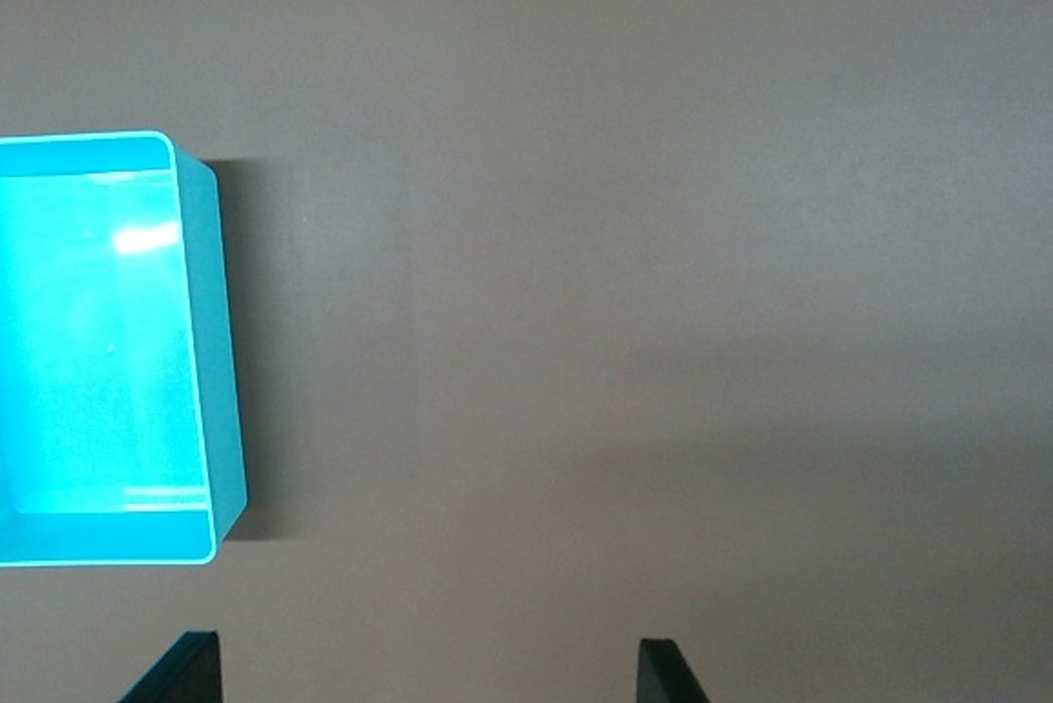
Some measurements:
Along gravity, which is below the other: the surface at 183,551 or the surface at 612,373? The surface at 612,373.
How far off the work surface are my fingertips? Around 0.46 m.
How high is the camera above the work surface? Around 0.61 m.
